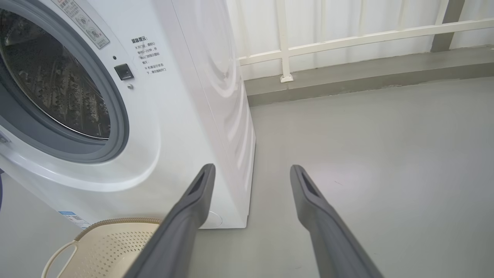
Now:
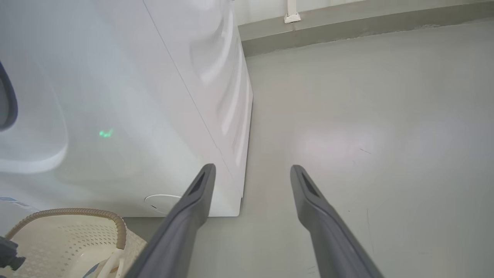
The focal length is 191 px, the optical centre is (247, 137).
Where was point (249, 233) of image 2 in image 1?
[252, 242]
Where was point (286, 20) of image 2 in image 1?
[282, 80]
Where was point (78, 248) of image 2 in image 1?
[120, 255]
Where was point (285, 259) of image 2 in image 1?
[278, 259]
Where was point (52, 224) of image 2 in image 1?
[108, 232]
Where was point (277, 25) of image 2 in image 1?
[274, 84]
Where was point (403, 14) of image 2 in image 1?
[372, 78]
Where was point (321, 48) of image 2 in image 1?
[309, 102]
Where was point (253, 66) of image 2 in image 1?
[256, 115]
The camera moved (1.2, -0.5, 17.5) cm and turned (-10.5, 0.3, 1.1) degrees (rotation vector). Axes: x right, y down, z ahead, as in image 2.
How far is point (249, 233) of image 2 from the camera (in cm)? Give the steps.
Same point in image 1: (252, 242)
Lens distortion: small
Without the rotation = (252, 242) rotated by (10.5, -0.3, -1.1) degrees = (252, 200)
Parallax in y = 200 - 233 = -33 px
Pixels from centre = 200 - 137 = 63 px
Depth = (focal length * move down - pixels from centre * move ahead) / parallax = (191 * (-0.5) - 63 * 17.5) / (-33) = (-95.5 - 1102.5) / (-33) = -1198 / (-33) = 36.3 cm
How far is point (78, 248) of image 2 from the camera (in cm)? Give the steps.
Same point in image 1: (120, 255)
Lens distortion: too large to triangulate
Depth ≈ 39.4 cm
